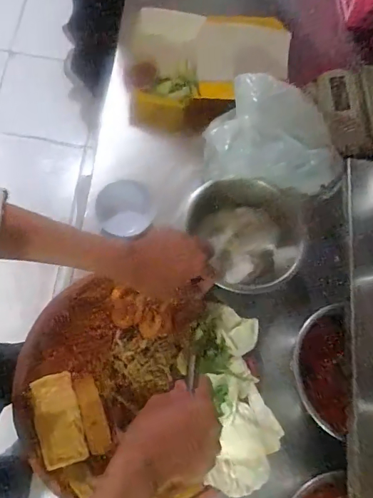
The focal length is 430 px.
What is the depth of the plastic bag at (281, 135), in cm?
65.7
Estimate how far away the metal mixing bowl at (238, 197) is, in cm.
63.8
